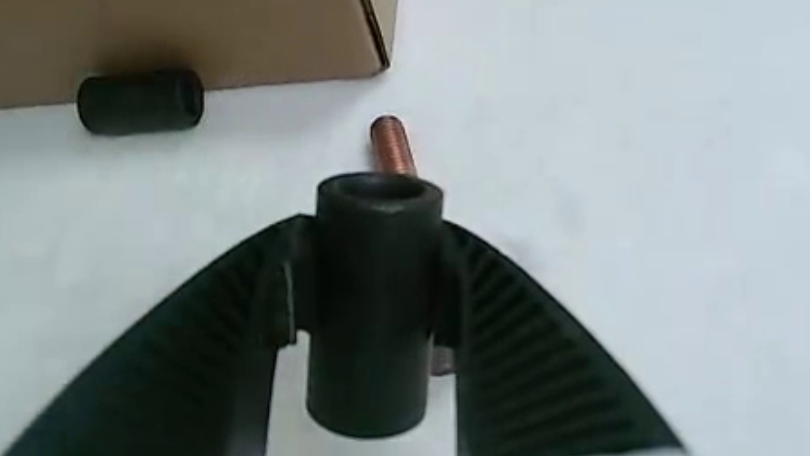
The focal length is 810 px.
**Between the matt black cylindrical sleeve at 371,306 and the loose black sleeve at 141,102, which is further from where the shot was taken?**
the loose black sleeve

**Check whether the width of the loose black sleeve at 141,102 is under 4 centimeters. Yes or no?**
yes

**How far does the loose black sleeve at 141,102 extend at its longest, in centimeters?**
3.8 centimeters

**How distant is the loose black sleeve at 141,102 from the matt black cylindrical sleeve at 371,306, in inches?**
5.7 inches

